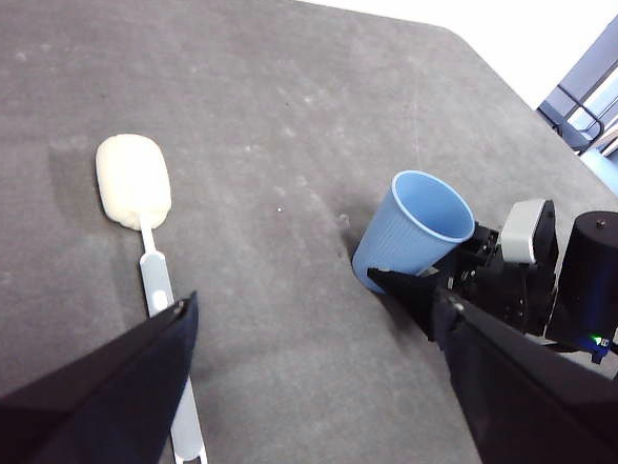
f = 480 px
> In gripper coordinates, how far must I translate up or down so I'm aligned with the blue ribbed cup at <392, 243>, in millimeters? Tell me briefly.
It's 99 mm down.
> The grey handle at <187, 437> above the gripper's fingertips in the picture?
No.
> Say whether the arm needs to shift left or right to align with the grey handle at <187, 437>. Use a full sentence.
The lateral correction needed for the grey handle at <187, 437> is to the left.
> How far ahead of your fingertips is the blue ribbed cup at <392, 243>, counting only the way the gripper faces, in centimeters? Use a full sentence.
Along the gripper's pointing direction, the blue ribbed cup at <392, 243> lies ahead of the fingertips by 26.4 cm.
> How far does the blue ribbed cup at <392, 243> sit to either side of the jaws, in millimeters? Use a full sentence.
In the left-right direction, the blue ribbed cup at <392, 243> is displaced from the claw by 65 mm to the right.
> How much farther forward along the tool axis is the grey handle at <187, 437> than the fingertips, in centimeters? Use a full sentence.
The remaining forward travel before the fingers are even with the grey handle at <187, 437> is 12.8 cm.
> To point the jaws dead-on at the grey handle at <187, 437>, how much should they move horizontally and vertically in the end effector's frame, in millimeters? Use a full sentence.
The gripper should go 85 mm to the left and 176 mm down.
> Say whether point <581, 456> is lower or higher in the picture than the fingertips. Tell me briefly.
In the picture, point <581, 456> appears lower than the fingertips.
